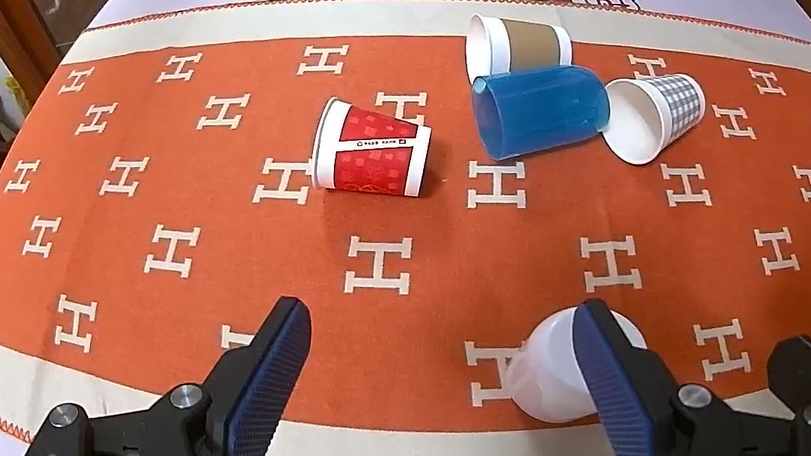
Q1. Can you estimate how wide the red cup located at 365,151 actually is? Use millimetres.
A1. 79 mm.

Q2. Estimate how far from the lens the blue cup located at 532,111 is. Use millimetres.
A2. 348 mm.

